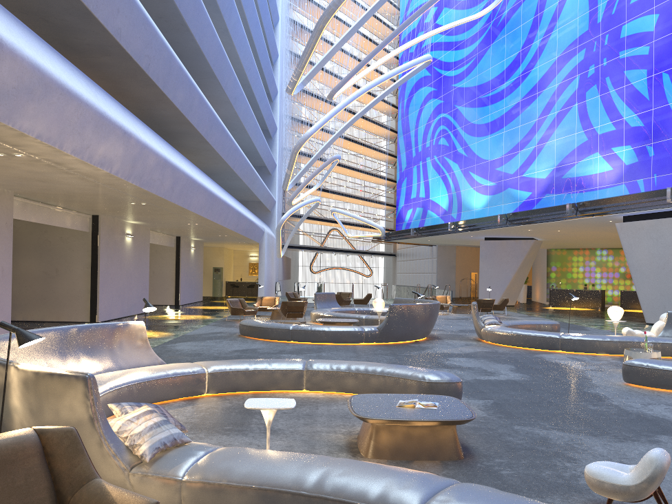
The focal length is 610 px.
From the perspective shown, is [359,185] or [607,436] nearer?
[607,436]

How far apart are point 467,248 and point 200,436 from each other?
4699 centimetres

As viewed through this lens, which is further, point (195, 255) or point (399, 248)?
point (399, 248)

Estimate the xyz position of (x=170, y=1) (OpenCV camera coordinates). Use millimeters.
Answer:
(-4618, -6971, 17218)

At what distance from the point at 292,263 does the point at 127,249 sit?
1634 inches

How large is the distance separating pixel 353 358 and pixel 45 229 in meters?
12.4

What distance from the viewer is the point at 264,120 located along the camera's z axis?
40436 millimetres

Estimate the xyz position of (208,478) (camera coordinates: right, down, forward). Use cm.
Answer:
(-81, 143, 382)

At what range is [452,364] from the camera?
1153 centimetres

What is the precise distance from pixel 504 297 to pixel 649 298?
1307 cm

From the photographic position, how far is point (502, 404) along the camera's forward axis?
796 centimetres

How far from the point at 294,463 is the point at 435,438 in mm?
2004

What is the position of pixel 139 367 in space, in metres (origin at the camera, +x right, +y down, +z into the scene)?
(-2.58, 1.51, 7.93)

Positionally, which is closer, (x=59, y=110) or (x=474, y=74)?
(x=59, y=110)

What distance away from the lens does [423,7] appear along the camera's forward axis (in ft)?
81.1

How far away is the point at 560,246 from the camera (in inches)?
1552

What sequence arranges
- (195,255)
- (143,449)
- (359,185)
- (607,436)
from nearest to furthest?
(143,449), (607,436), (195,255), (359,185)

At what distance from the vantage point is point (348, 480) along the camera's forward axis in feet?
12.0

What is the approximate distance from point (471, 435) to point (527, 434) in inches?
24.9

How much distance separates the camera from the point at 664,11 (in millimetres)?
22786

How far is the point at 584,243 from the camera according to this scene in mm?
37579

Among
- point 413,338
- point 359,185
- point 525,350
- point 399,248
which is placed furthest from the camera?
point 399,248

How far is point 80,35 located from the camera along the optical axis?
43.6 feet
